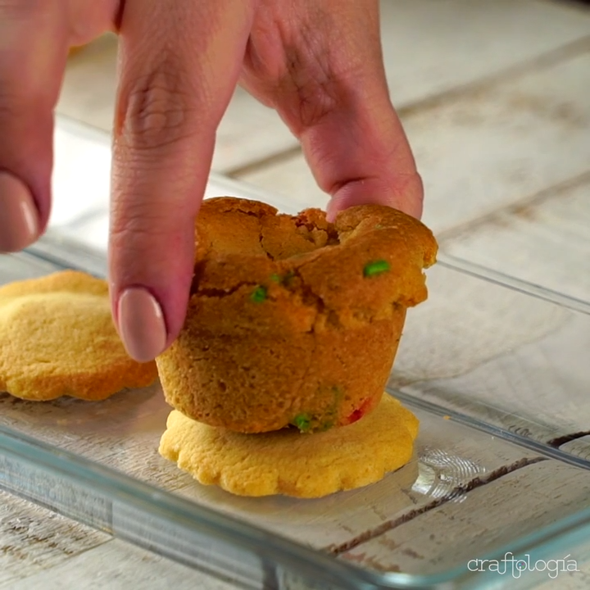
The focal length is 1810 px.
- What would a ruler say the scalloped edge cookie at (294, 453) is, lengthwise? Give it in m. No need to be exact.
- About 0.05 m
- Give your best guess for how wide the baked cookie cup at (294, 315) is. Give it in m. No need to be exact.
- About 0.05 m
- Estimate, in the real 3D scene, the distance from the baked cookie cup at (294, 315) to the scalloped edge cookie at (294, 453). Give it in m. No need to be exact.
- About 0.03 m
